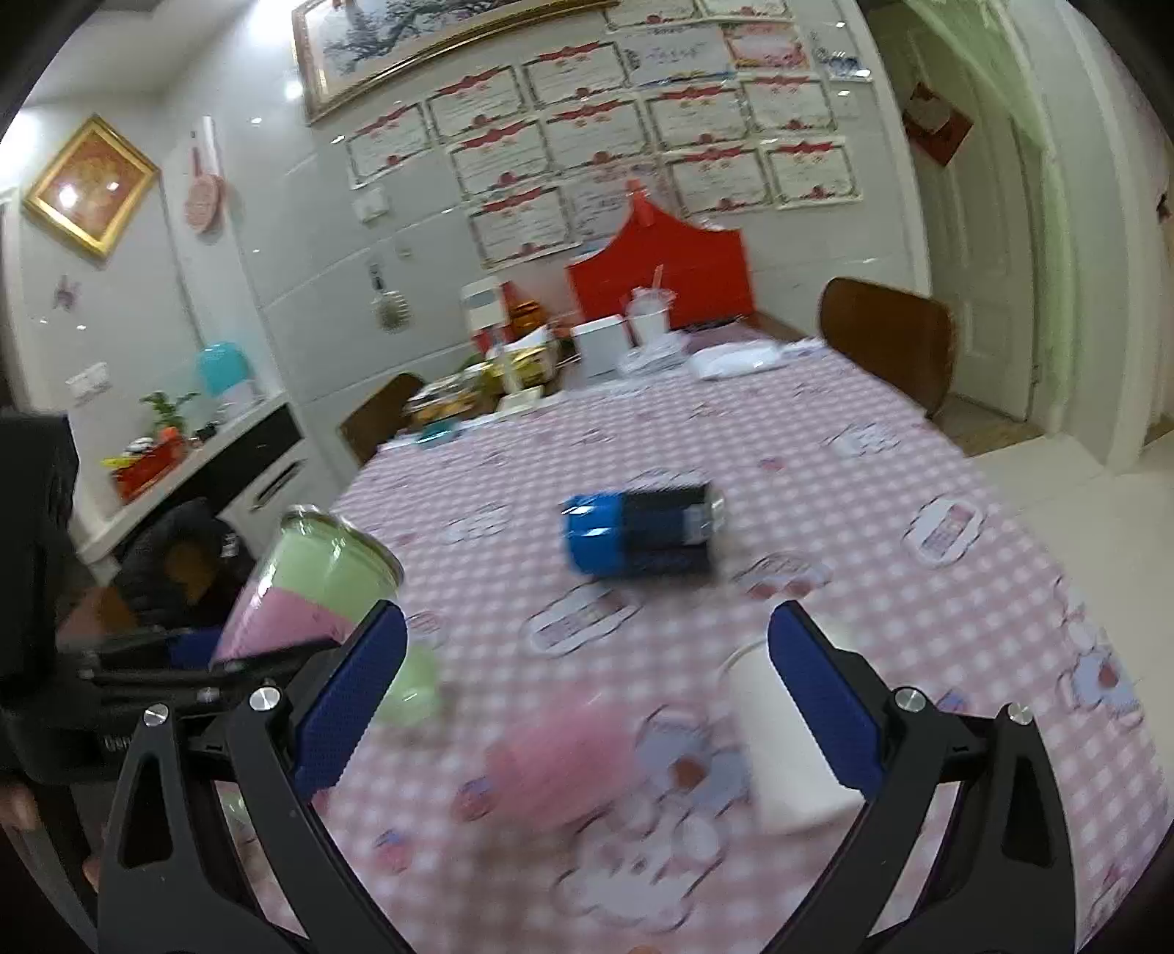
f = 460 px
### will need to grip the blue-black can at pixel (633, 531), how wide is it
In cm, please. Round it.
Something like 6 cm.

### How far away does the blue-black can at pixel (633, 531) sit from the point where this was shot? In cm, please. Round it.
Roughly 31 cm from the viewpoint.

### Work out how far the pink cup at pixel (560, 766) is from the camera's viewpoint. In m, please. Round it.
About 0.17 m.

